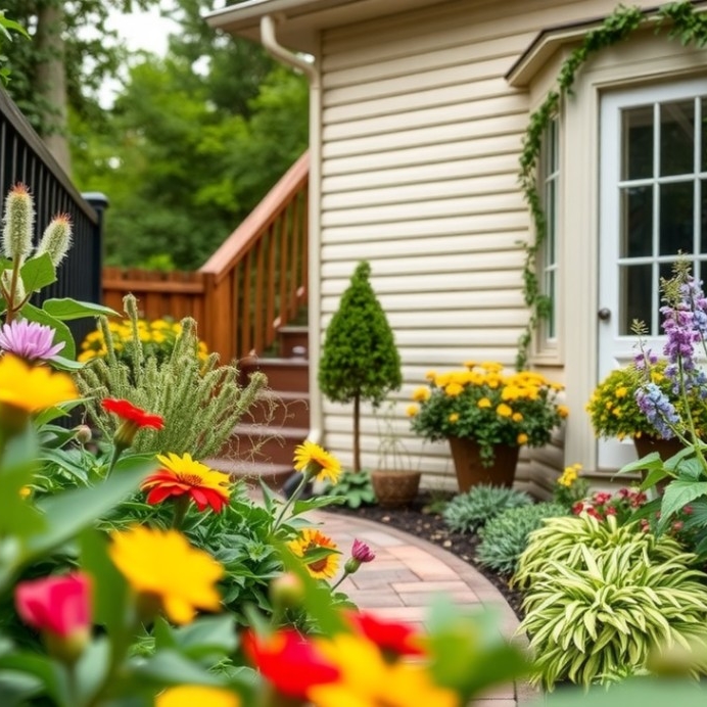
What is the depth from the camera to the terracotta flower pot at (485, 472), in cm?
497.7
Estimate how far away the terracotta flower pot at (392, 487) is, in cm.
513.7
